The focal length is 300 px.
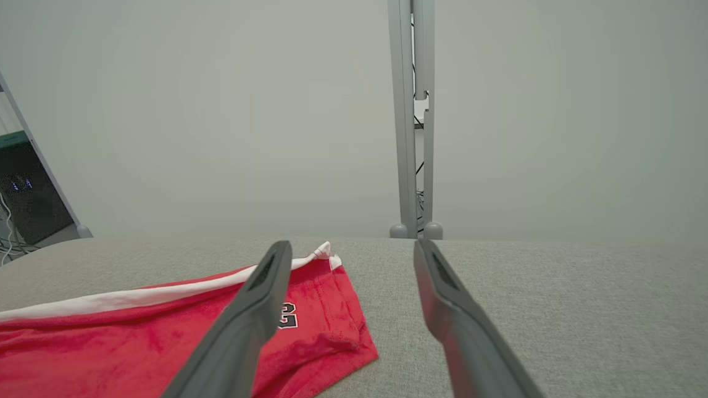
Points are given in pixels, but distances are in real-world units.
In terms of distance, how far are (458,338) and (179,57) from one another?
2.434ft

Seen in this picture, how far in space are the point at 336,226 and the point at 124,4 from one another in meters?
0.62

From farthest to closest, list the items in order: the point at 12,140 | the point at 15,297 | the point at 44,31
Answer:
the point at 12,140
the point at 44,31
the point at 15,297

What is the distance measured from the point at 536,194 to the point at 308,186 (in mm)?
450

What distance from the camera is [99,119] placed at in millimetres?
727

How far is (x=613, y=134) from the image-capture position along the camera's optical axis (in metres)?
0.50

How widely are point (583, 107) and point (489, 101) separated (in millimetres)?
144

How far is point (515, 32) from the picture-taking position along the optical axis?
1.594ft

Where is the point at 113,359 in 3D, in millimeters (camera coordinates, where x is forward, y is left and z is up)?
(201, 172, -114)

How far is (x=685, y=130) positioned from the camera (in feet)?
1.55

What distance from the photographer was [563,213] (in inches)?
22.49

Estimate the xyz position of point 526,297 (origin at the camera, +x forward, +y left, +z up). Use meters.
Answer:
(0.244, -0.140, -0.080)

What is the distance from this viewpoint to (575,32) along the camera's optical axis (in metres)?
0.47

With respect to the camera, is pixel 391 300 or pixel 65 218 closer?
pixel 391 300

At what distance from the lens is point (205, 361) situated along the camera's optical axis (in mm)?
59

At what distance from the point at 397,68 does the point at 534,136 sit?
263 millimetres

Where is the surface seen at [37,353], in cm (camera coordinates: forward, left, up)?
(19.8, 22.9, -11.1)

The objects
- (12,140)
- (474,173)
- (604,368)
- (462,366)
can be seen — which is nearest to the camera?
(462,366)

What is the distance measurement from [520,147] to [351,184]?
0.32 meters

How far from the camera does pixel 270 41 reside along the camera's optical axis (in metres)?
0.57

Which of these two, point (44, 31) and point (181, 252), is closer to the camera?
point (181, 252)

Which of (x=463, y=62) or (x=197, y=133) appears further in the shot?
(x=197, y=133)

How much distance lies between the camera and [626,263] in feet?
0.91
